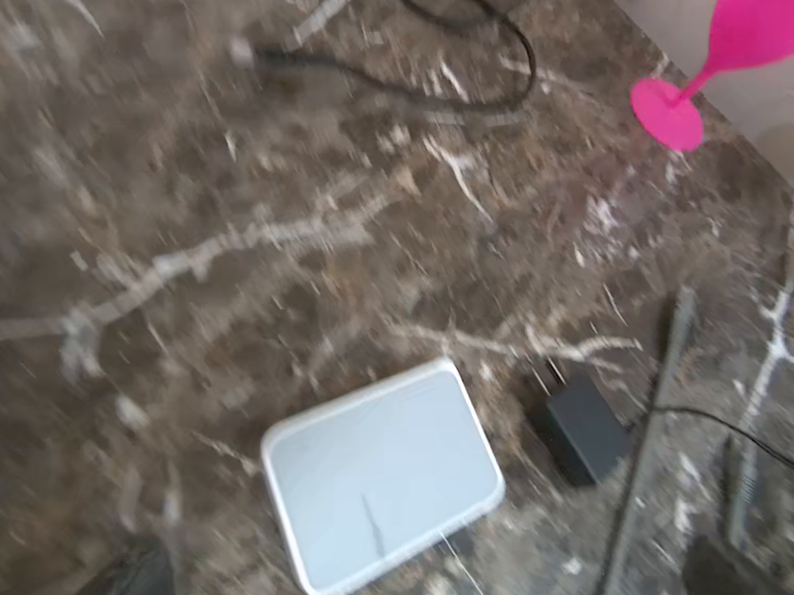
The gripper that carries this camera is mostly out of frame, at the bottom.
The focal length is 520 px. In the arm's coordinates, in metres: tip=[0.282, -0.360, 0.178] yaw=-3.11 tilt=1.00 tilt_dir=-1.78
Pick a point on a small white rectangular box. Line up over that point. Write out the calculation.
Small white rectangular box: pixel (382, 483)
Where the gripper would land: (300, 573)
Error right in the picture ≈ 0.034 m
Error up in the picture ≈ 0.034 m
Picture right, in the arm's axes = (cos(yaw), sin(yaw)) = (cos(-3.11), sin(-3.11)) = (-1.000, -0.032)
Picture up, in the arm's axes = (-sin(yaw), cos(yaw)) = (0.032, -1.000)
Move = error right * picture right + error up * picture up = 0.034 * (-1.000, -0.032) + 0.034 * (0.032, -1.000) = (-0.033, -0.035) m
New position = tip + move = (0.282, -0.360) + (-0.033, -0.035) = (0.249, -0.395) m
Distance to move = sqrt((-0.033)^2 + (-0.035)^2) = 0.048 m
Lined up already (within 0.02 m)? 0.048 >= 0.02, so no
